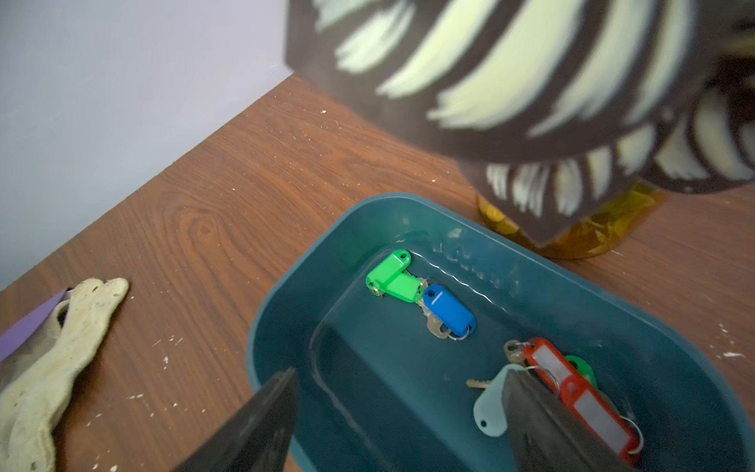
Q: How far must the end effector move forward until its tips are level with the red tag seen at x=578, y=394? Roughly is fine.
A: Around 5 cm forward.
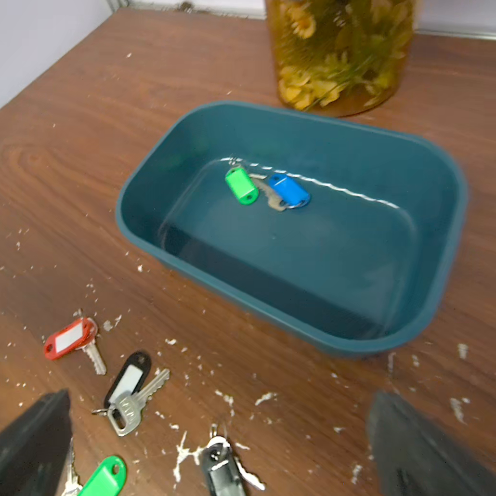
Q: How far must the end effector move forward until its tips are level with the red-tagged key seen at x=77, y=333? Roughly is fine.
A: Around 16 cm forward.
